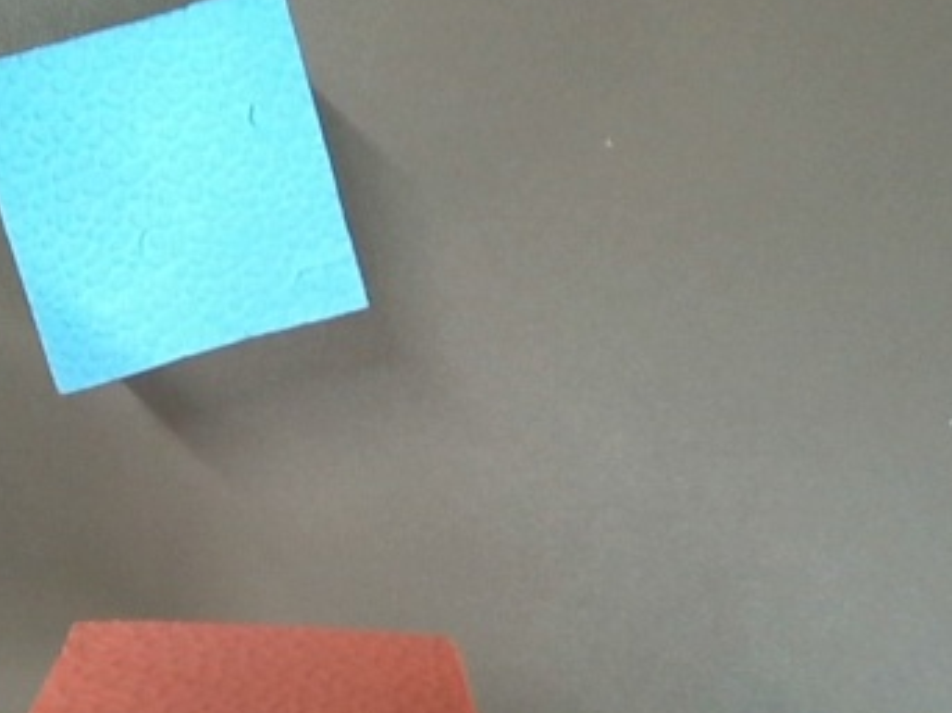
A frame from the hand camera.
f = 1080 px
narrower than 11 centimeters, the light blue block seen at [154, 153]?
yes
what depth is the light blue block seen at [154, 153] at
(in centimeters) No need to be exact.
19 centimeters
